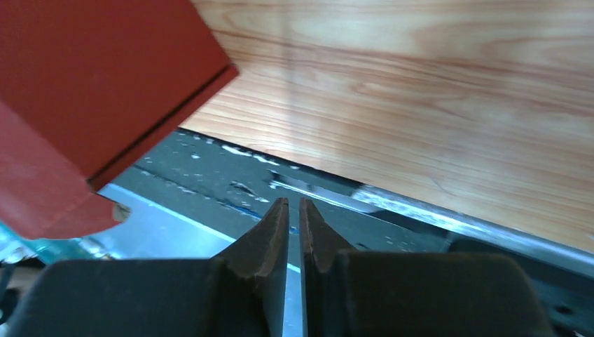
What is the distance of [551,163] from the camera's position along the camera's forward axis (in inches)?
4.00

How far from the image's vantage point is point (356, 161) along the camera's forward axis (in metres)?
0.144

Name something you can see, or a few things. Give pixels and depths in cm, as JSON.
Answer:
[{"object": "paper box", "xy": [90, 90], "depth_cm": 9.2}]

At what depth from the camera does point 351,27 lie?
4.03 inches

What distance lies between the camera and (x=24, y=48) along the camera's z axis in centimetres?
8.2

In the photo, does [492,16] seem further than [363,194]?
No

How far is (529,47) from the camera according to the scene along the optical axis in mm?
83

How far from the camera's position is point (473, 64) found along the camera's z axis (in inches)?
3.64

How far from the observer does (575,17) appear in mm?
75

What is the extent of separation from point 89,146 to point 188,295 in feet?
0.265

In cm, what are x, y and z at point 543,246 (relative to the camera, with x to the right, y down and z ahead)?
(10.6, 3.4, 12.6)

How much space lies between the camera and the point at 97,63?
0.310 feet

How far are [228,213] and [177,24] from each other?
15.7cm

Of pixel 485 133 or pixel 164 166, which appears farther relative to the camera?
pixel 164 166

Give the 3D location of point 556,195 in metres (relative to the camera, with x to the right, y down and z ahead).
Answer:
(0.096, 0.010, 0.109)

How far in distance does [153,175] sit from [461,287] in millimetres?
277

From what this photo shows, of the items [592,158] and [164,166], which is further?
[164,166]

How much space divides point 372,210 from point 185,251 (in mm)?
297
